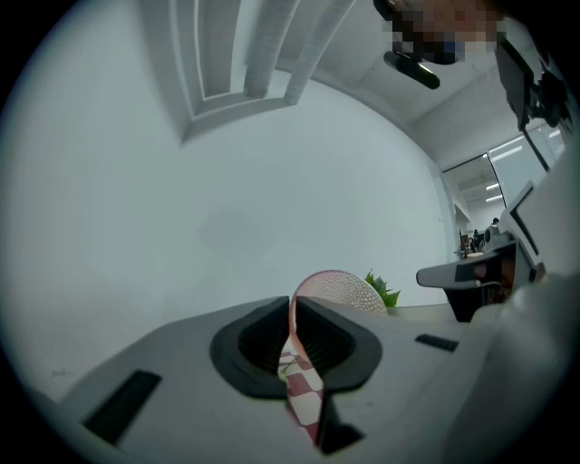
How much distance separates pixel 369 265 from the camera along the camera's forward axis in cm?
60.3

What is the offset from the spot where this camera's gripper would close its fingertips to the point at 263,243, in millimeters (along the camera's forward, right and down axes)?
(359, -99, -14)

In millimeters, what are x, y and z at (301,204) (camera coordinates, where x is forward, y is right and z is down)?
(537, 47, -111)

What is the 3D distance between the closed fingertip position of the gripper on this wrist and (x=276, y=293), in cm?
38.6

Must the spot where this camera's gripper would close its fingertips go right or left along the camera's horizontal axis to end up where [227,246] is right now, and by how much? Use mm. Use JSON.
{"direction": "left", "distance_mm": 213}

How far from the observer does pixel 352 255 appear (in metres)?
0.58

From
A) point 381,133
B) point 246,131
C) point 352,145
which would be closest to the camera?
point 246,131

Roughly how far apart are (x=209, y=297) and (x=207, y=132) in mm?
652

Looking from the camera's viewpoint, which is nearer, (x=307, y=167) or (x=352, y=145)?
(x=307, y=167)

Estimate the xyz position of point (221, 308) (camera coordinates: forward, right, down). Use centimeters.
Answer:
(39.2, -22.6, 25.6)

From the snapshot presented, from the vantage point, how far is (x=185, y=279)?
1.212 feet

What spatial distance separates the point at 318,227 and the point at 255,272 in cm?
29.9

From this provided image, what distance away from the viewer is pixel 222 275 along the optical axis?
411mm

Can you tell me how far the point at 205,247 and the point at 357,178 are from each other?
782 millimetres

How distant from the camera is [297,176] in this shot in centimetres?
55.3

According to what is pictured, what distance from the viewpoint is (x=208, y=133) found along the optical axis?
45.8cm

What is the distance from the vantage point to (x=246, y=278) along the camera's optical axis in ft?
1.42

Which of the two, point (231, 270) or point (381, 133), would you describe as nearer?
point (231, 270)

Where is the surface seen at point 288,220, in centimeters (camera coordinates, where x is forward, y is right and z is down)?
(51.0, -0.3, -4.3)

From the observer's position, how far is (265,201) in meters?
0.49

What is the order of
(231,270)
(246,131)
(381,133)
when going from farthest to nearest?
(381,133), (246,131), (231,270)

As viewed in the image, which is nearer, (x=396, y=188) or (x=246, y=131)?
(x=246, y=131)

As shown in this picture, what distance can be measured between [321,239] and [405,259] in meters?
0.67

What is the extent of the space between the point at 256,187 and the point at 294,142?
0.30 metres

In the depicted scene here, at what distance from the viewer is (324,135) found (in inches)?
25.73

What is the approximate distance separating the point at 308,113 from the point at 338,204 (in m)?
0.58

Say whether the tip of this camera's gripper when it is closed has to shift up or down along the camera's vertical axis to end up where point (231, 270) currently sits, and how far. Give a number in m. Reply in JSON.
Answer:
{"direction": "down", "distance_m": 0.074}
